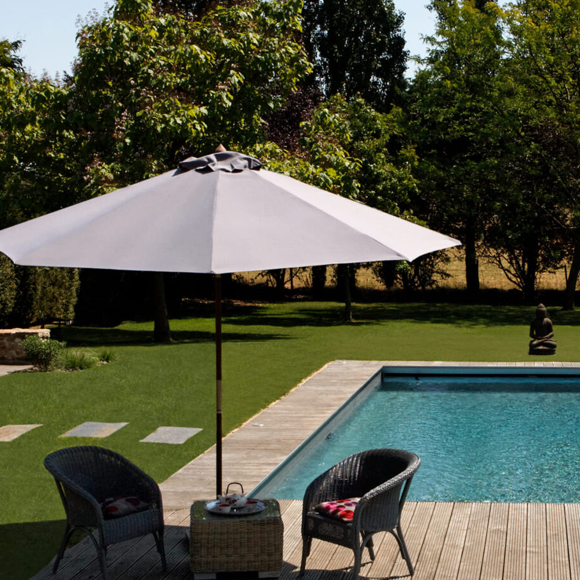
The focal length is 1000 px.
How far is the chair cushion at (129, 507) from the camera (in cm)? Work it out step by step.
Edges: (102, 514), (149, 501)
True size ≈ 31.2 cm
Apparent size = √((149 − 102)² + (514 − 501)²) = 49 px
Distance = focal length × true size / apparent size = 1000 × 31.2 / 49 = 636.7 cm
